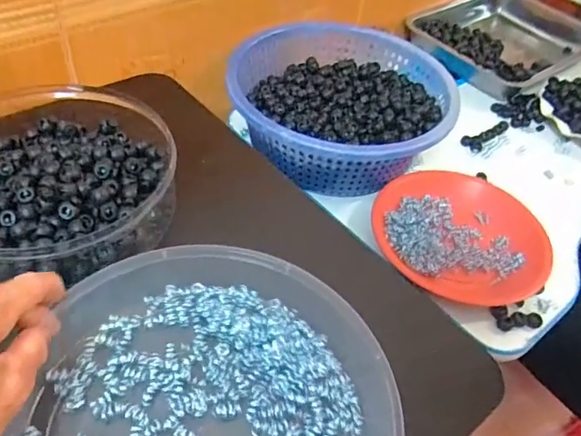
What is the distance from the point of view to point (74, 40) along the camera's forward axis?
523 mm

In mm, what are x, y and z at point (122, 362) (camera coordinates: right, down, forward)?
(-110, 95, 335)

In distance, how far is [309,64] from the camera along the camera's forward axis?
731 millimetres

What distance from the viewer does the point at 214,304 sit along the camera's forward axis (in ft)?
1.210

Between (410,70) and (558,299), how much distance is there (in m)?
0.353

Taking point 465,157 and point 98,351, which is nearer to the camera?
point 98,351

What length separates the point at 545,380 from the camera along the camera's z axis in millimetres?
688

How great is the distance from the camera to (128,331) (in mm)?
349

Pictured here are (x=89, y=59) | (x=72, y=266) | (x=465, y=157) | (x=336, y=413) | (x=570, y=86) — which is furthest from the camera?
(x=570, y=86)

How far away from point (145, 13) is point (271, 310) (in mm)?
374

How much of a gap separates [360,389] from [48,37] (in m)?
0.441

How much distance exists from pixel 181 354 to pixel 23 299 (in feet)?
0.353

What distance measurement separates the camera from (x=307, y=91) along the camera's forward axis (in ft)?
2.108

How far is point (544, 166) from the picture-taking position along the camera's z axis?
2.361ft

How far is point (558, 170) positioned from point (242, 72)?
0.454 m

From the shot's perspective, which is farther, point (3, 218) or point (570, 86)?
point (570, 86)

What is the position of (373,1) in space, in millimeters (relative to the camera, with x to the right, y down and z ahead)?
(131, -341, 808)

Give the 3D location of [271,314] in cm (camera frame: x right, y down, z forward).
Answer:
(-1.4, 7.0, 36.7)

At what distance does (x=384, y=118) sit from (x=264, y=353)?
0.354m

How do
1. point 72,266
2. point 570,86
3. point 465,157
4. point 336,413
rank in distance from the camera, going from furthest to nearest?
point 570,86
point 465,157
point 72,266
point 336,413

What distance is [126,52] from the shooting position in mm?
571

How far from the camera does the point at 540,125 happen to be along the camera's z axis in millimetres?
782

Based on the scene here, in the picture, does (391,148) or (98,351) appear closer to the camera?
(98,351)
